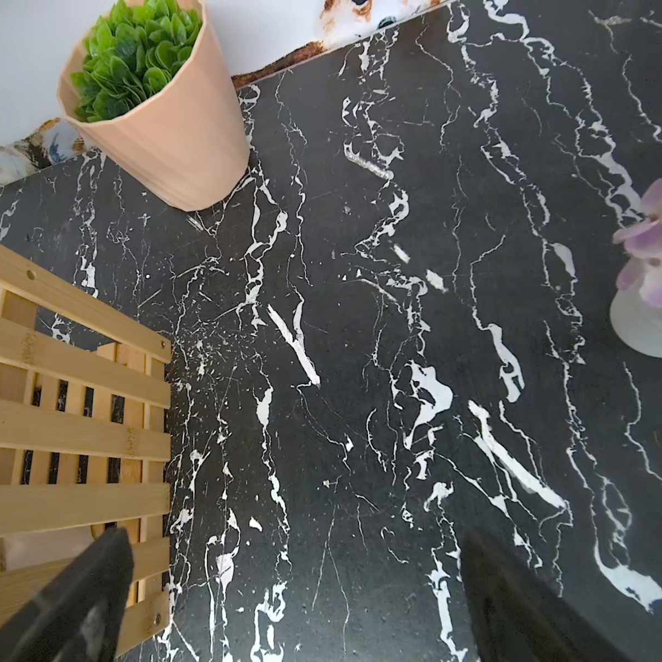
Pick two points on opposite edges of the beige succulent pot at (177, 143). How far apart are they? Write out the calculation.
Real span ≈ 12.5 cm
Edges: (85, 139), (233, 89)
Apparent span = √((233 − 85)² + (139 − 89)²) = 156 px
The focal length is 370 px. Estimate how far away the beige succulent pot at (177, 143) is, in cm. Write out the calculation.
Depth = focal length × real span / apparent span = 370 × 12.5 / 156 = 29.6 cm
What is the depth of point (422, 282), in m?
0.287
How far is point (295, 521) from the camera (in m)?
0.261
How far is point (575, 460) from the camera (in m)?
0.224
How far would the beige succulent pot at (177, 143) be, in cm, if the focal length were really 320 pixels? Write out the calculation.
Depth = focal length × real span / apparent span = 320 × 12.5 / 156 = 25.6 cm
